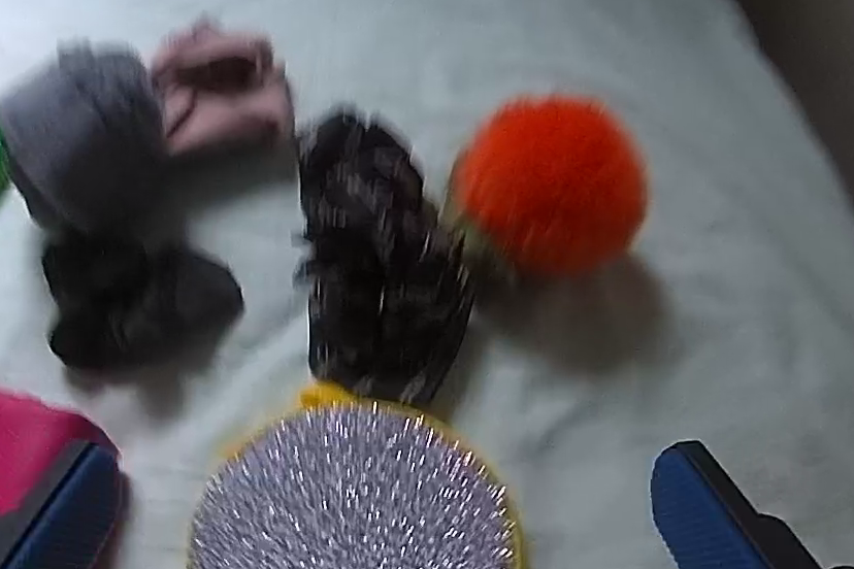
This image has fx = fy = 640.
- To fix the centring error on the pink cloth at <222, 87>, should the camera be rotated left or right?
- Left.
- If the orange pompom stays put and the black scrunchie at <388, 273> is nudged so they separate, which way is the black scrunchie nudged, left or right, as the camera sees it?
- Left.
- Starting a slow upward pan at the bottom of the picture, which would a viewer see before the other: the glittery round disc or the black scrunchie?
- The glittery round disc.
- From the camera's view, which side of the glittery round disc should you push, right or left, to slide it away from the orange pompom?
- Right.
